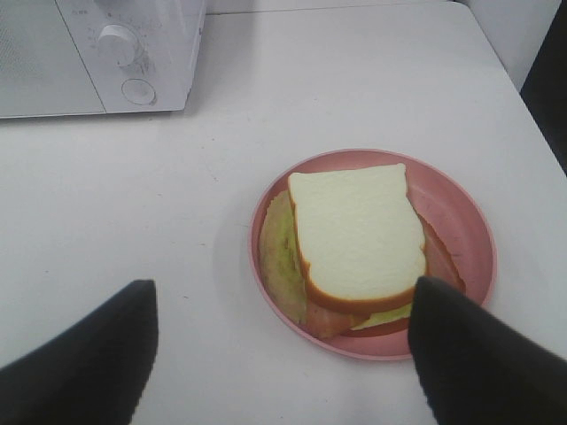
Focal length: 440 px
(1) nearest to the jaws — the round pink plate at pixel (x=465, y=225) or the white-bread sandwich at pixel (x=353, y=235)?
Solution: The white-bread sandwich — that one's closer.
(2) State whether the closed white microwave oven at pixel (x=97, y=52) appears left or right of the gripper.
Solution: The answer is left.
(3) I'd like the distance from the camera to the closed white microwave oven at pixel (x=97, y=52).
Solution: Approximately 459 mm.
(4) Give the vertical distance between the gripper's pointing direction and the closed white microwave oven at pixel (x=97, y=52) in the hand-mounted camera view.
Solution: About 46 mm up.
